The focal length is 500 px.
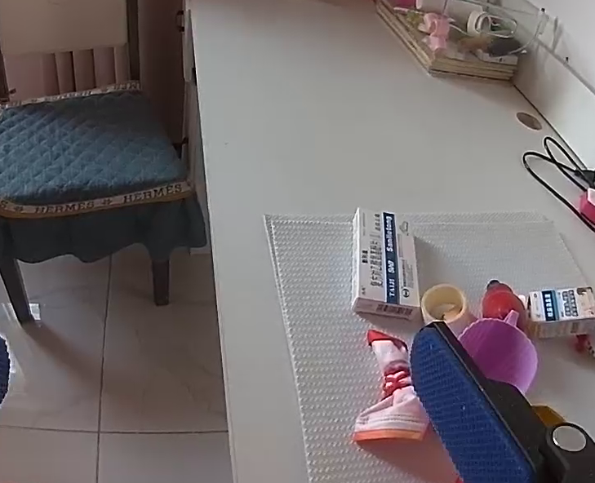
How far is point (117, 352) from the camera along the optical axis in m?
1.082

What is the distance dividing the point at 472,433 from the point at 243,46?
0.729m

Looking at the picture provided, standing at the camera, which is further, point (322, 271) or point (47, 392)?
point (47, 392)

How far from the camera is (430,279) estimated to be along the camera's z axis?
456 millimetres

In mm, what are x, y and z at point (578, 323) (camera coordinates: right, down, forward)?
(258, 77, 401)

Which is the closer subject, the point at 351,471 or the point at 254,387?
the point at 351,471

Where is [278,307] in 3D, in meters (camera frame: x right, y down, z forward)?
(-0.014, 0.054, 0.406)

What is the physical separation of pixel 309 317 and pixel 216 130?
10.42 inches

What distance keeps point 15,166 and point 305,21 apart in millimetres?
626

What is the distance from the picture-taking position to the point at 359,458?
32.5 centimetres

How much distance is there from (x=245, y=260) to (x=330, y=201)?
12.2 cm

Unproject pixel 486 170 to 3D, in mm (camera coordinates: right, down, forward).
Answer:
(244, -86, 608)

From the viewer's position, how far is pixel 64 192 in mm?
852

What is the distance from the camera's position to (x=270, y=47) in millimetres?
740

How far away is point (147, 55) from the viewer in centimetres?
123.0

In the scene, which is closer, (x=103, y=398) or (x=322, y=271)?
(x=322, y=271)

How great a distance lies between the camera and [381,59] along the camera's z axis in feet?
2.567

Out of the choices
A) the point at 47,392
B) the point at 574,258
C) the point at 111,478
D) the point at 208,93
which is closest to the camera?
the point at 574,258

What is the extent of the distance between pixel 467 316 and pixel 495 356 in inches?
1.81

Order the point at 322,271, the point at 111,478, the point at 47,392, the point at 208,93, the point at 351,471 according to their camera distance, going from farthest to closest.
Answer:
the point at 47,392 → the point at 111,478 → the point at 208,93 → the point at 322,271 → the point at 351,471

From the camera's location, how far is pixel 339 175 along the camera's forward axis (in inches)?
21.35

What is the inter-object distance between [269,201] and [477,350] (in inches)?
9.63

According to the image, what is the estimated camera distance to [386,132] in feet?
2.037
